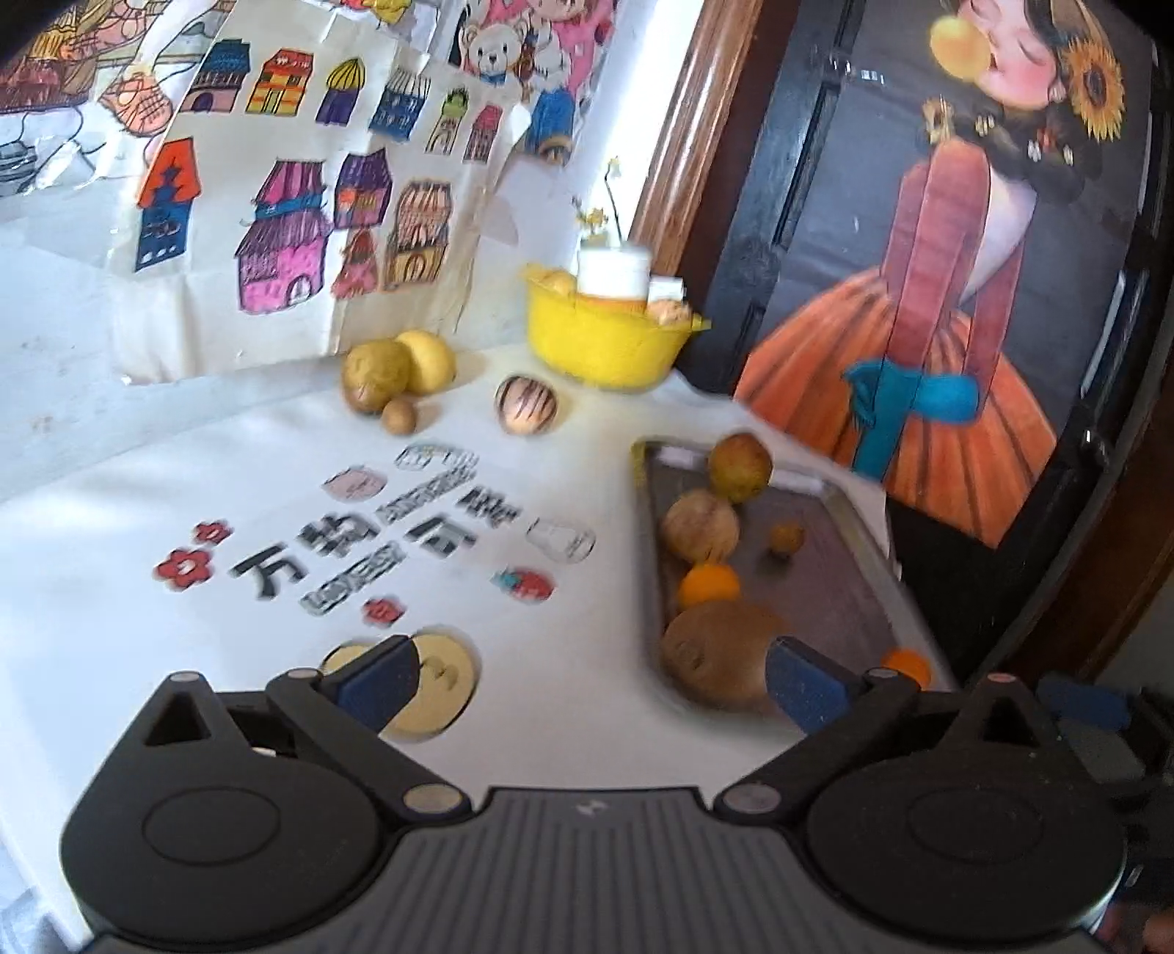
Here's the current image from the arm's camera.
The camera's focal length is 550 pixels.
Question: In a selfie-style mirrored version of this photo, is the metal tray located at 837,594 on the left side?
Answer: yes

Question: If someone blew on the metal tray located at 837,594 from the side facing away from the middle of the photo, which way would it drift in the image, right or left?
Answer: left

